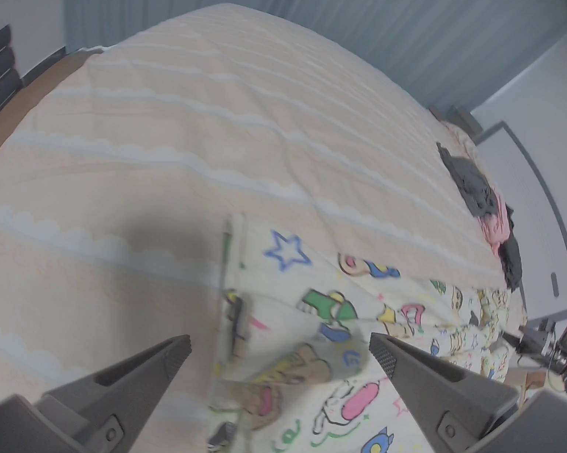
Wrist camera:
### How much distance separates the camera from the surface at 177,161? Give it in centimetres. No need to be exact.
13 centimetres

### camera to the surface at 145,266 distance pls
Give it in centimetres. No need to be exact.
9 centimetres

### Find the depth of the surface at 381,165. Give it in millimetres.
249 millimetres

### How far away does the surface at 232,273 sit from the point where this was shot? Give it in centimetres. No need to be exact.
11 centimetres

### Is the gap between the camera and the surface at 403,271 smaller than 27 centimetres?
Yes

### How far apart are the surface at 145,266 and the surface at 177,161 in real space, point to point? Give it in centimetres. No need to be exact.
8 centimetres

